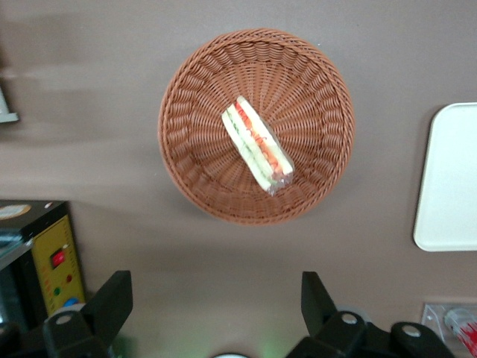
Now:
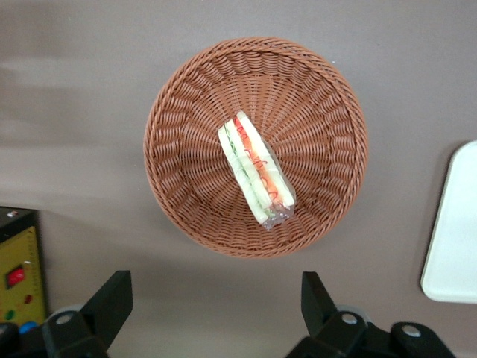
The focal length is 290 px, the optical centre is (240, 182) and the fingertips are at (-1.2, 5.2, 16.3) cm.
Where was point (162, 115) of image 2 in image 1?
[172, 106]
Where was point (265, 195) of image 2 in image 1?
[267, 165]
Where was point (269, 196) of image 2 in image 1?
[270, 166]
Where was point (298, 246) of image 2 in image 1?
[300, 211]
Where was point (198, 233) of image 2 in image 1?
[212, 207]
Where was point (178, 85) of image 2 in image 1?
[183, 78]
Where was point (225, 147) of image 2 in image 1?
[229, 128]
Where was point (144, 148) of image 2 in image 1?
[159, 136]
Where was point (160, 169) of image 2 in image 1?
[174, 154]
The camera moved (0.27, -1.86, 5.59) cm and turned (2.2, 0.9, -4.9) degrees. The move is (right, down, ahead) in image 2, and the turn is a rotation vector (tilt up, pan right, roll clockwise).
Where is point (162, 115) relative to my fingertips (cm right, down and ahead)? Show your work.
Same point in image 1: (172, 106)
Lens distortion: small
Without the rotation = (172, 106) rotated by (-2.2, -0.9, 4.9) degrees = (174, 112)
Parallax in x = 174 - 162 = 12 px
Pixels from centre = 174 - 240 = -66 px
Depth = (focal length · move right - pixels from centre · move ahead) / parallax = (290 · 0.27 - (-66) · 5.59) / 12 = (78.3 - (-368.94)) / 12 = 447.24 / 12 = 37.3 cm
Right of the camera = (x - centre x) · depth / focal length = (162 - 240) · 37.3 / 290 = -10.0 cm
Down from the camera = (y - centre y) · depth / focal length = (115 - 182) · 37.3 / 290 = -8.6 cm
From the fingertips = (right, down, depth) - fingertips = (-10.0, -8.6, 37.3) - (-1.2, 5.2, 16.3) = (-8.8, -13.8, 21.0) cm
Would closing now pinch that exact spot? no
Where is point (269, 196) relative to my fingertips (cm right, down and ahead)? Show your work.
Same point in image 1: (270, 166)
Lens distortion: small
Without the rotation = (270, 166) rotated by (-2.2, -0.9, 4.9) degrees = (266, 180)
Parallax in y = 180 - 196 = -16 px
Pixels from centre = 180 - 182 = -2 px
Depth = (focal length · move down - pixels from centre · move ahead) / parallax = (290 · (-1.86) - (-2) · 5.59) / (-16) = (-539.4 - (-11.18)) / (-16) = -528.22 / (-16) = 33.0 cm
Right of the camera = (x - centre x) · depth / focal length = (269 - 240) · 33.0 / 290 = 3.3 cm
Down from the camera = (y - centre y) · depth / focal length = (196 - 182) · 33.0 / 290 = 1.6 cm
From the fingertips = (right, down, depth) - fingertips = (3.3, 1.6, 33.0) - (-1.2, 5.2, 16.3) = (4.5, -3.6, 16.7) cm
Would closing now pinch that exact spot? no
